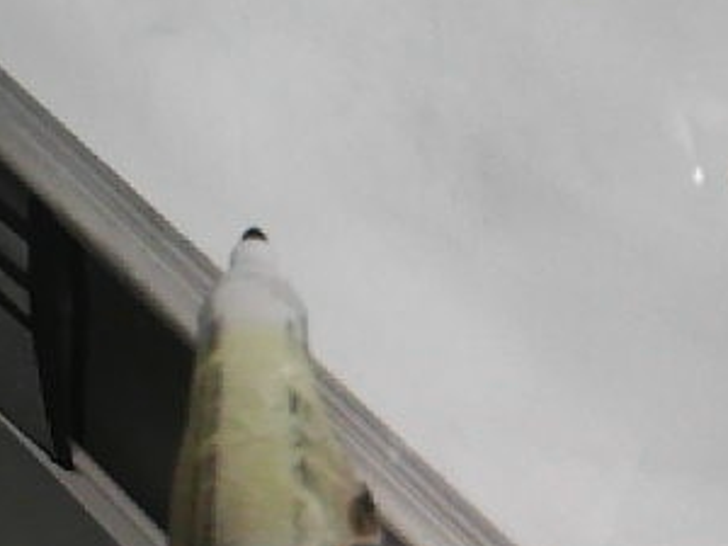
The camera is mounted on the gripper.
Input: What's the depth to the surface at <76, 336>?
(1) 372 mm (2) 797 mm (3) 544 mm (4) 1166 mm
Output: 3
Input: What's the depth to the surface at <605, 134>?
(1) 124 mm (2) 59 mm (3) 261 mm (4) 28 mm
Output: 3
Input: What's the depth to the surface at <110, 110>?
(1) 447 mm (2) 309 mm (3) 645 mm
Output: 2
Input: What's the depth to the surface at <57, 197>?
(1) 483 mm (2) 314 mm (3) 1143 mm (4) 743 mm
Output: 2
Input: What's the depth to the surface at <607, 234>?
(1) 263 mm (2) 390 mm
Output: 1
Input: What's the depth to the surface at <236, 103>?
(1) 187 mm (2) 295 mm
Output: 2
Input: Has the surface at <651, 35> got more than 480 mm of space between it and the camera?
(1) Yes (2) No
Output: 2
